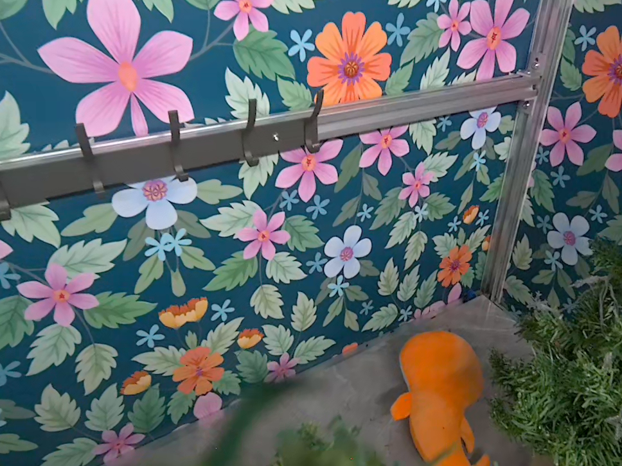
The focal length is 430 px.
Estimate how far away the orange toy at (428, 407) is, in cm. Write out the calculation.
True size: about 10.2 cm
Edge pixels: (393, 403), (464, 411)
Apparent size = sqrt((464 - 393)^2 + (411 - 403)^2) = 71 px
Depth = focal length * true size / apparent size = 430 * 10.2 / 71 = 61.8 cm
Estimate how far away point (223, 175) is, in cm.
51.1
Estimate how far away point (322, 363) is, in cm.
74.4
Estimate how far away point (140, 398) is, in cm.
58.7
